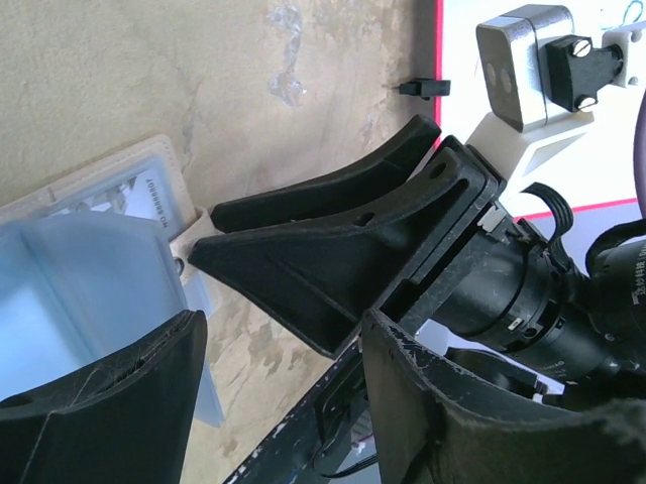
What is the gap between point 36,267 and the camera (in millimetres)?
157

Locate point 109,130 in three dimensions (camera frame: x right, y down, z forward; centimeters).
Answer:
(-8.9, -4.6, 17.6)

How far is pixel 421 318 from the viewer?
0.184 m

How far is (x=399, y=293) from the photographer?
7.21 inches

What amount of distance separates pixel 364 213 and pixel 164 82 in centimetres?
10.9

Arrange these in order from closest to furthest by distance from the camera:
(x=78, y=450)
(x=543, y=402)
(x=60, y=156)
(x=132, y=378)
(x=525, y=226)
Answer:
(x=78, y=450) → (x=132, y=378) → (x=60, y=156) → (x=525, y=226) → (x=543, y=402)

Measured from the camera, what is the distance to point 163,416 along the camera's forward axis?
9.9 centimetres

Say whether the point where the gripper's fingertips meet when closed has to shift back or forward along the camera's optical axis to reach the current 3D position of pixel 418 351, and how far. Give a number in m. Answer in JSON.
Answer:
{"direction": "back", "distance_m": 0.044}

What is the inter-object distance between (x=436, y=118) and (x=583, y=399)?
253 millimetres

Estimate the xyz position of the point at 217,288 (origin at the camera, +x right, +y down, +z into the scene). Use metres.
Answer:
(-0.061, 0.027, 0.249)

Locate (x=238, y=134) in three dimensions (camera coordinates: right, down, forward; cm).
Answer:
(-4.7, -6.0, 23.9)

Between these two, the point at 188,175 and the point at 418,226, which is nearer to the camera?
the point at 418,226

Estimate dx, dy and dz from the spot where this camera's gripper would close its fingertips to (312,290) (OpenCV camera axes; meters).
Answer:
(0.009, -0.005, 0.040)

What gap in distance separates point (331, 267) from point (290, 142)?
0.124 m

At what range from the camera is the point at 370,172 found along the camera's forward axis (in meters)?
0.213

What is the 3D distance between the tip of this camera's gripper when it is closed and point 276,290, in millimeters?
46

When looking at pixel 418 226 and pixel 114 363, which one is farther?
pixel 418 226

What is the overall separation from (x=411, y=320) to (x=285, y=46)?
0.578ft

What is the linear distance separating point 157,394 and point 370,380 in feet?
0.200

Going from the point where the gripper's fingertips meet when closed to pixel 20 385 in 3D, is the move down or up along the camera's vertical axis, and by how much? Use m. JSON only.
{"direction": "down", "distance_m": 0.029}

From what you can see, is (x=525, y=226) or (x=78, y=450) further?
(x=525, y=226)

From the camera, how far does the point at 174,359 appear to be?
0.106m

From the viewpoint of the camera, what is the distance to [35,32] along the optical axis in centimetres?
14.7

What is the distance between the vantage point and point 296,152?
28.7 cm

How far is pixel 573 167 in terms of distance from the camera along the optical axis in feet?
1.457

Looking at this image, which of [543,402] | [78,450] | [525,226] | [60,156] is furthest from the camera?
[543,402]

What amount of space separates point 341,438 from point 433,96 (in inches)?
12.62
